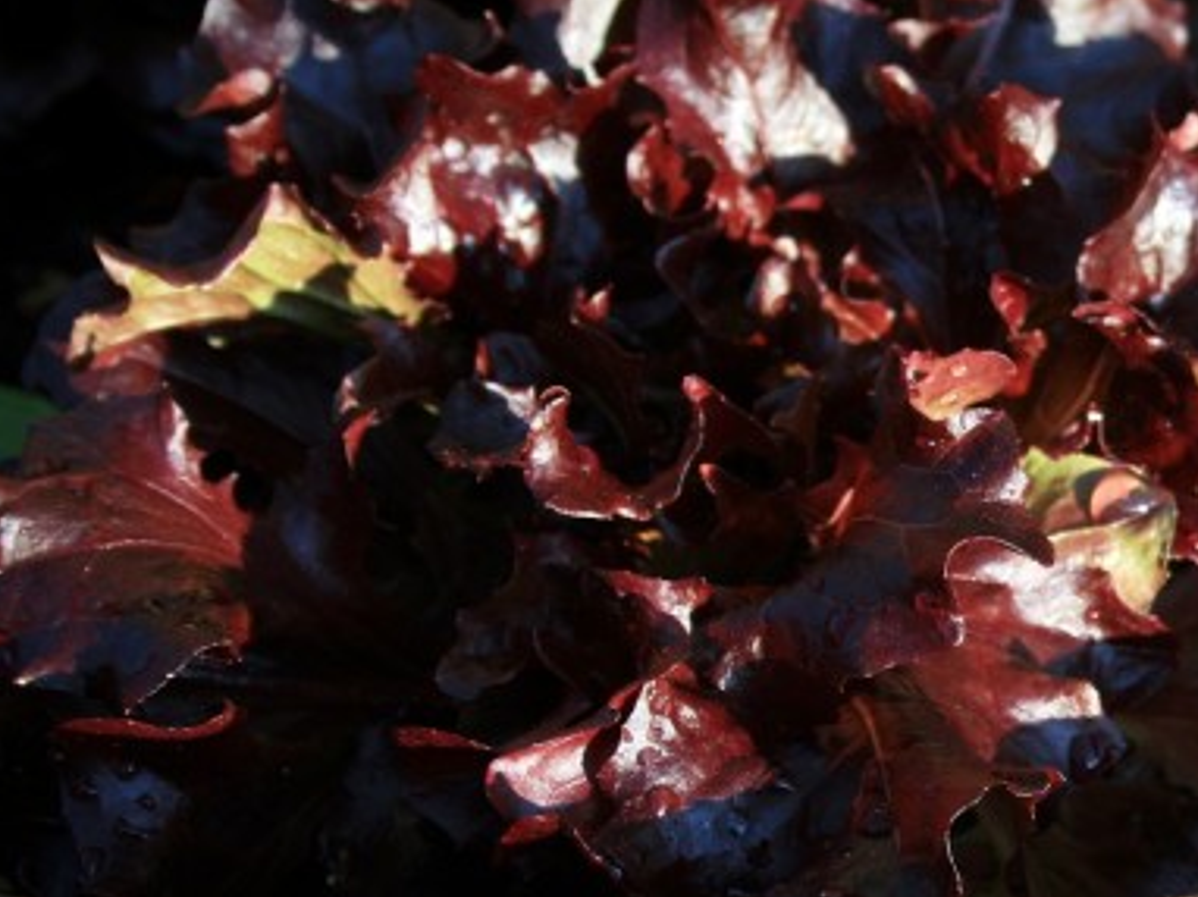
Where along the depth axis is the green leaf at [252, 283], counting from the camera?
A: 111.5 centimetres
B: 246.0 centimetres
C: 75.1 centimetres
D: 165.7 centimetres
C
